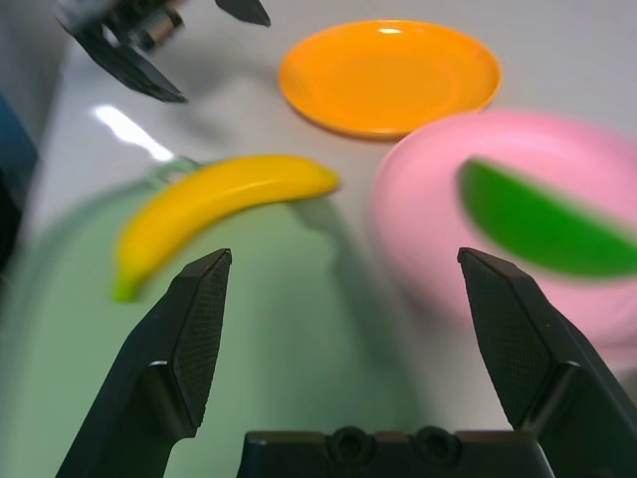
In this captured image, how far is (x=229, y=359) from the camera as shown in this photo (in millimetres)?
213

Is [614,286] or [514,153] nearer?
[614,286]

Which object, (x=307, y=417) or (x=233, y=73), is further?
(x=233, y=73)

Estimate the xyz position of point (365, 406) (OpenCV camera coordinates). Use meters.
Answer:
(0.026, 0.084, 0.194)

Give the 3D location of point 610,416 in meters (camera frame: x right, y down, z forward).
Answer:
(0.050, 0.030, 0.066)

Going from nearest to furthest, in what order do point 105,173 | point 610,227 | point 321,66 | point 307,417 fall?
point 307,417
point 610,227
point 105,173
point 321,66

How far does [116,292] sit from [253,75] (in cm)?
27.9

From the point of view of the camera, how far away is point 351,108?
356 mm

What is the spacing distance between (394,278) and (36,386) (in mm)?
209

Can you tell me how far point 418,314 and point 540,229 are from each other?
0.10 m

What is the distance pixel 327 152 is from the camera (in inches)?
12.76

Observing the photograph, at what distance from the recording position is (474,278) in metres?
0.12

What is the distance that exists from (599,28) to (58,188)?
22.12 inches

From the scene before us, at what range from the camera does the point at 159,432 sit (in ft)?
0.27

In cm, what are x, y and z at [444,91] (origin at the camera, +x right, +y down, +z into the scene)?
(12.2, -13.7, 36.3)

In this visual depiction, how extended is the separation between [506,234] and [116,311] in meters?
0.25

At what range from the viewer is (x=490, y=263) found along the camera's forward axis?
0.355ft

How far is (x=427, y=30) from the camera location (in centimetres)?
42.3

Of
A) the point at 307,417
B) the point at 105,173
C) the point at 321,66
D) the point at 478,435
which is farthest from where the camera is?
the point at 321,66

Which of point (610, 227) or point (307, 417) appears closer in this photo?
point (307, 417)

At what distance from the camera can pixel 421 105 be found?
353 mm

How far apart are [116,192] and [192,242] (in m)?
0.09

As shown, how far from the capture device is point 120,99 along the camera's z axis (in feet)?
1.29
